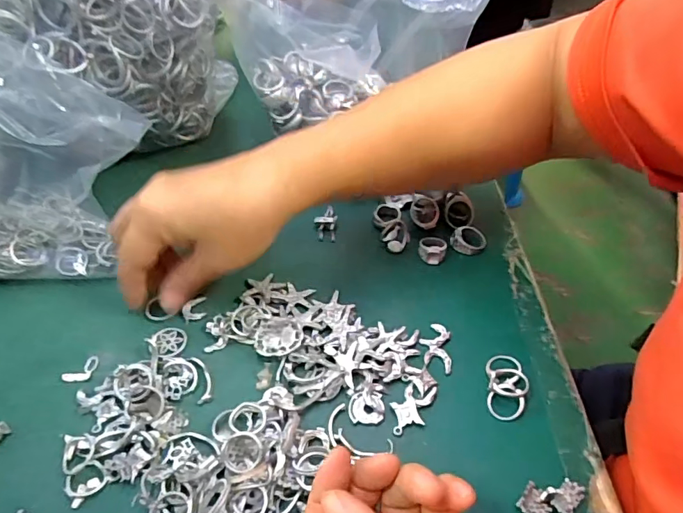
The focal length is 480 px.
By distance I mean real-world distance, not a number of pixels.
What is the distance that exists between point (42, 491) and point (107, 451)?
0.110 feet

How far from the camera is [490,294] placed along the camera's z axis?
337 millimetres

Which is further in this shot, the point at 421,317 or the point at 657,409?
the point at 421,317

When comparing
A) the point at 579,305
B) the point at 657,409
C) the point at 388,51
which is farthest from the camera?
the point at 579,305

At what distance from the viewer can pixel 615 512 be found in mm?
238

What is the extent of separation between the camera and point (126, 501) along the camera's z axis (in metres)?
0.250

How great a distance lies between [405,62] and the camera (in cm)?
46.1

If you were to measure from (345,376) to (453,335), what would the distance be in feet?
0.256

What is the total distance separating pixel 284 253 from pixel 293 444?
5.91 inches

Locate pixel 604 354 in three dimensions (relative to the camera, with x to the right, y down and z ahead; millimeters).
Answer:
(626, 234, 1072)

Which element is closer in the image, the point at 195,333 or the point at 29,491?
the point at 29,491

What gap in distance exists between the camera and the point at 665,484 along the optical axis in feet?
0.654

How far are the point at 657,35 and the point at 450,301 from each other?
191 mm

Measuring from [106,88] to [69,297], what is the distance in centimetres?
14.7

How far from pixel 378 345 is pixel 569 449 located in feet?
0.420

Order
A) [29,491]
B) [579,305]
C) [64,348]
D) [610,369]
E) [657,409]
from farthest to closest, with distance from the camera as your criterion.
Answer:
1. [579,305]
2. [610,369]
3. [64,348]
4. [29,491]
5. [657,409]

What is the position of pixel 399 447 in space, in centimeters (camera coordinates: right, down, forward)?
(3.4, 10.9, 26.4)

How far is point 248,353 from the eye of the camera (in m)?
0.309

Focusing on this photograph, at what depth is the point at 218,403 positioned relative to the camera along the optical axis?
0.286m

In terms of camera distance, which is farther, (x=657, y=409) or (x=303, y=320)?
(x=303, y=320)

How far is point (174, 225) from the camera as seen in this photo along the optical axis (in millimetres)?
278

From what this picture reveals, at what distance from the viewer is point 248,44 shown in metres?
0.370

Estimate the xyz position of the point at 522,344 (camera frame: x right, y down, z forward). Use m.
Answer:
(0.123, 0.060, 0.310)
